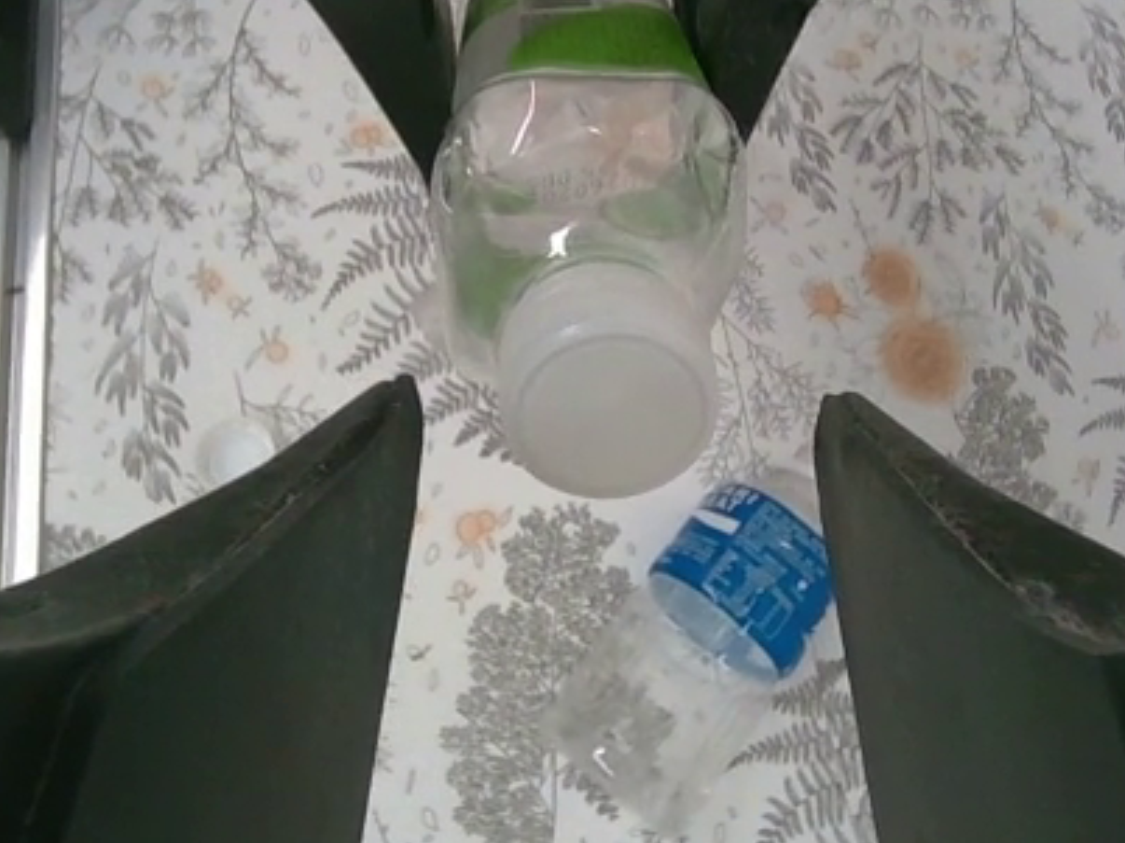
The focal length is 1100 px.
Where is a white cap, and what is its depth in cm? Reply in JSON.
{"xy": [608, 373], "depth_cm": 15.3}
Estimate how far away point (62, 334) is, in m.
0.447
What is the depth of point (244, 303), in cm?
46.6
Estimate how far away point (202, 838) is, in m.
0.075
